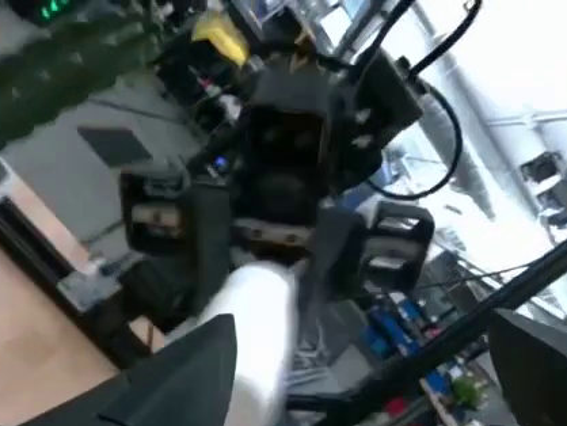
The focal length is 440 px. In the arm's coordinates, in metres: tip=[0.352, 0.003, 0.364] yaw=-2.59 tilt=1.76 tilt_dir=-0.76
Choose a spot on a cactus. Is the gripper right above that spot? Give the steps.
Cactus: at (10, 97)
Spot straight below the gripper: below the picture
Gap right in the picture ≈ -0.286 m
Gap up in the picture ≈ 0.275 m
Picture right, in the arm's axes = (cos(yaw), sin(yaw)) = (cos(-2.59), sin(-2.59)) = (-0.852, -0.524)
Picture up, in the arm's axes = (-sin(yaw), cos(yaw)) = (0.524, -0.852)
Move = gap right * picture right + gap up * picture up = -0.286 * (-0.852, -0.524) + 0.275 * (0.524, -0.852) = (0.388, -0.084) m
New position = tip + move = (0.352, 0.003) + (0.388, -0.084) = (0.740, -0.081) m
Length of the move = sqrt(0.388^2 + (-0.084)^2) = 0.397 m
Lined up (within 0.02 m)? 0.397 >= 0.02, so no
